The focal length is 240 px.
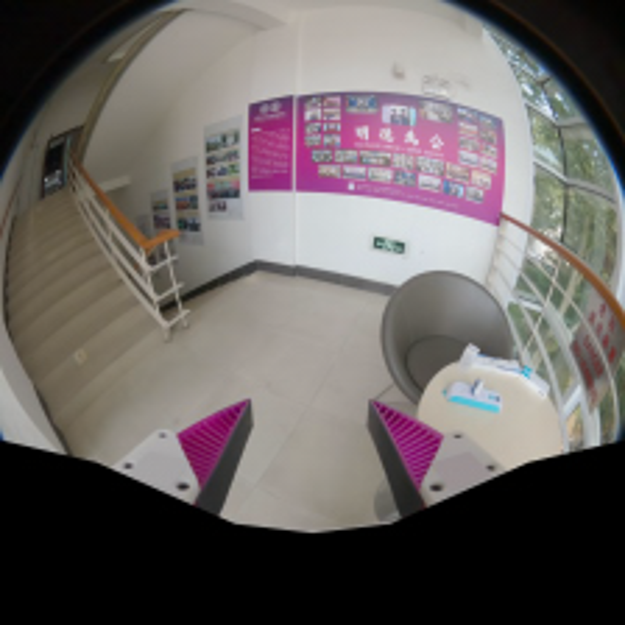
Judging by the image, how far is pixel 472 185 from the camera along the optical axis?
5.541 ft

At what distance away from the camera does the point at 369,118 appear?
1.755m

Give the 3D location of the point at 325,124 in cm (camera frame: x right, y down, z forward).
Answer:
(12.4, -191.0, 194.0)

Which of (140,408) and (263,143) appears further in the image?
(263,143)

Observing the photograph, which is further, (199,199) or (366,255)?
(199,199)

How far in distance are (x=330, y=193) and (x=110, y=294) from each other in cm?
243.1

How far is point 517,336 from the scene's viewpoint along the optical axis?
48.15 inches

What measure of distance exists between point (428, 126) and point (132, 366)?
3.453 m

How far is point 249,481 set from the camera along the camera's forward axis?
1060mm

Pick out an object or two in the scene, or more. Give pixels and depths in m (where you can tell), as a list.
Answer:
- railing (149, 241)
- blue label (475, 400): 0.543 m
- magenta notice board (378, 146): 1.892 m
- rail (573, 266)
- light tiled floor (280, 350): 1.930 m
- grey round chair (447, 322): 1.254 m

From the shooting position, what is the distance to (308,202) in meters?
2.496

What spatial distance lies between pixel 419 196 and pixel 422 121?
809 millimetres

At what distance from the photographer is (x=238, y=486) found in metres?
1.027

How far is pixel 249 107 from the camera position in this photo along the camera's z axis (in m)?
2.023

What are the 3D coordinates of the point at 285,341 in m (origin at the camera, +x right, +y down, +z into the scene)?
(-0.223, 0.250, 2.012)

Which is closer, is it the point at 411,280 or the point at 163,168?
the point at 411,280

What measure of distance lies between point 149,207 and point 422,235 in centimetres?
456.2

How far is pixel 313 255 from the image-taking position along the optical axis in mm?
2809
